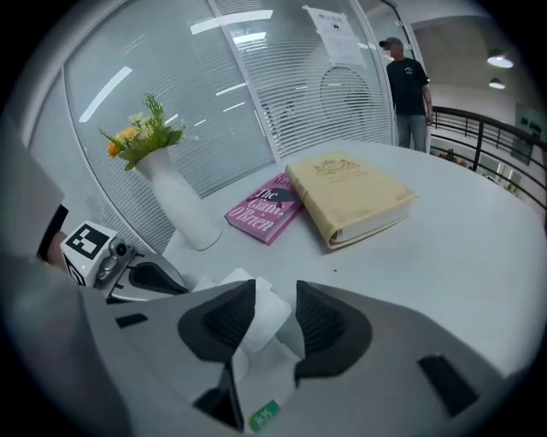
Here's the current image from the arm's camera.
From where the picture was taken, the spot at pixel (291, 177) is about 26 cm away.
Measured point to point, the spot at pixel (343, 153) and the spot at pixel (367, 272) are 27 cm apart.
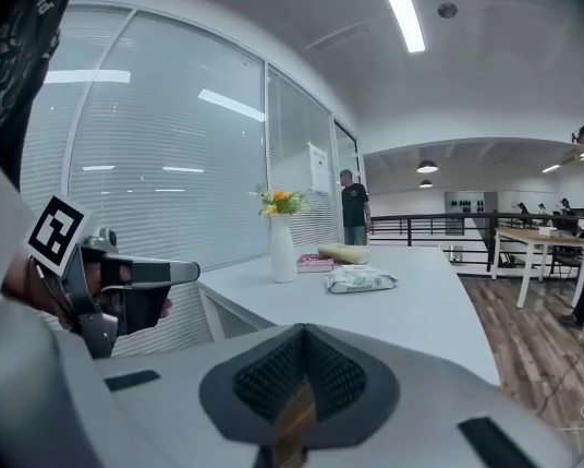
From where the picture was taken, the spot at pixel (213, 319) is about 76 cm away.
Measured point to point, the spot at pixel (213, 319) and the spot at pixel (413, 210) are 453 cm apart.
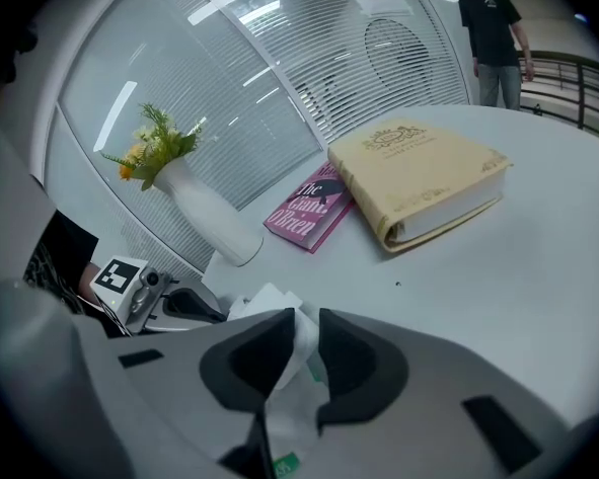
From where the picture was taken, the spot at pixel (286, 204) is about 32 cm away.
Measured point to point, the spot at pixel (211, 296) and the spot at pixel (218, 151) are 67 cm apart.
